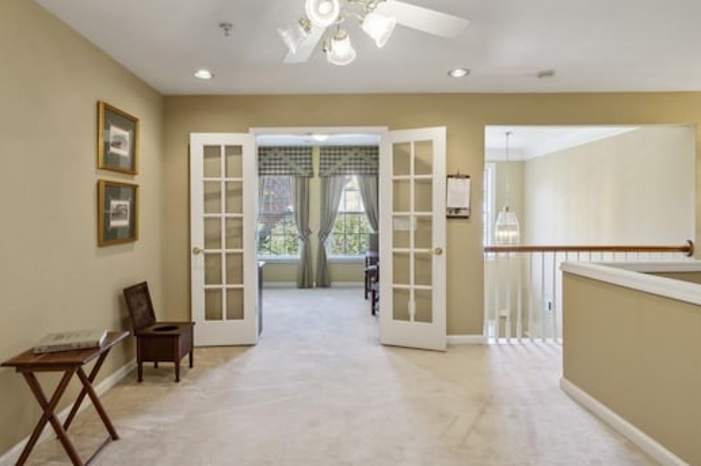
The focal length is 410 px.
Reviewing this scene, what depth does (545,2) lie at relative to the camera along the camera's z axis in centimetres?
230

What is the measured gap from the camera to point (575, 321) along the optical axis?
2939 mm

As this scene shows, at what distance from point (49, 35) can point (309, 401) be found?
9.07ft

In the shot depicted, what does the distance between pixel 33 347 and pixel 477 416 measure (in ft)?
8.47

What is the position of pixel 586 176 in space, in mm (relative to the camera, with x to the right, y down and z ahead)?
(3196, -775, 5823)

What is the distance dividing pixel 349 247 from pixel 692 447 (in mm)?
5621

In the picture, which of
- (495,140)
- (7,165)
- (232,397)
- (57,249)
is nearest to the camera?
(7,165)

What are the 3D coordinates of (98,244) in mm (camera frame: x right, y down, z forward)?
(-1777, 81, 2744)

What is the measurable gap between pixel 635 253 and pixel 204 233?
428 centimetres

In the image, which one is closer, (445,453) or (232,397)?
(445,453)

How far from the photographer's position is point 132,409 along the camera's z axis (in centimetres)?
258

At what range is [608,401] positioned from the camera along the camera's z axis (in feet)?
8.58

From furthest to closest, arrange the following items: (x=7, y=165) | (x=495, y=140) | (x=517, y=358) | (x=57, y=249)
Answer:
(x=495, y=140)
(x=517, y=358)
(x=57, y=249)
(x=7, y=165)

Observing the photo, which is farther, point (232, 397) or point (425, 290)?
point (425, 290)

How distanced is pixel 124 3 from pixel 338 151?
193 inches

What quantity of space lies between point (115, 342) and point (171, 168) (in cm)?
219

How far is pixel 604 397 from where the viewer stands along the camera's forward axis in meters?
2.65

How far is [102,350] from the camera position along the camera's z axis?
2.00 metres

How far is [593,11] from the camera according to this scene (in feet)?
7.97

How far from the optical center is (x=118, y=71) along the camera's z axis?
297cm

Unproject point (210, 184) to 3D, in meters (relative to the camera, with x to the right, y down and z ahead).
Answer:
(-1.36, -0.47, 3.85)

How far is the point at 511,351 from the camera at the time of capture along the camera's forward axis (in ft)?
12.7

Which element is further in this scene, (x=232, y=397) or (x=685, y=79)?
(x=685, y=79)
